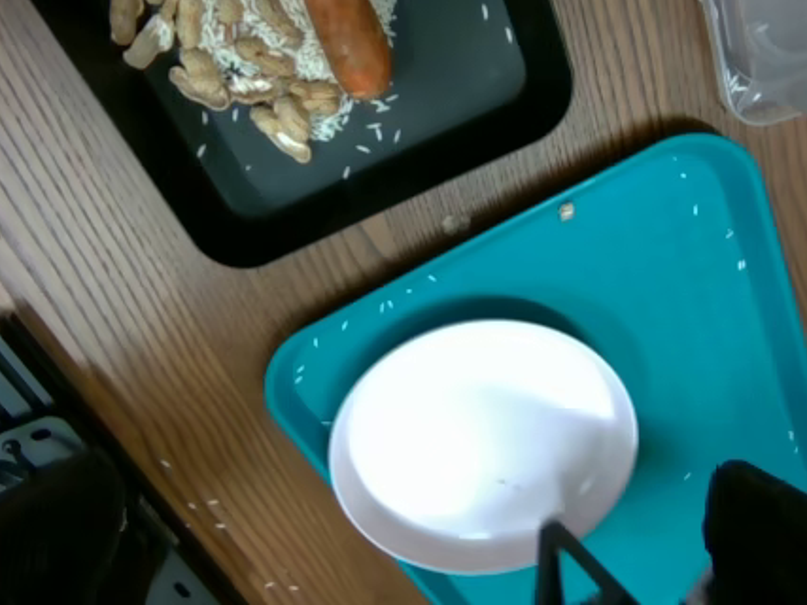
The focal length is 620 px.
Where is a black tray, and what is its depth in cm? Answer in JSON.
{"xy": [482, 86], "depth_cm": 30.0}
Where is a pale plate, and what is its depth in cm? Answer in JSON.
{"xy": [482, 437], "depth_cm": 39.6}
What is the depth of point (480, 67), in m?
0.30
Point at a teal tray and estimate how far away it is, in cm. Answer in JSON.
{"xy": [651, 275], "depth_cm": 35.9}
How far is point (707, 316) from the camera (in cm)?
37.8
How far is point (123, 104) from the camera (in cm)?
26.6
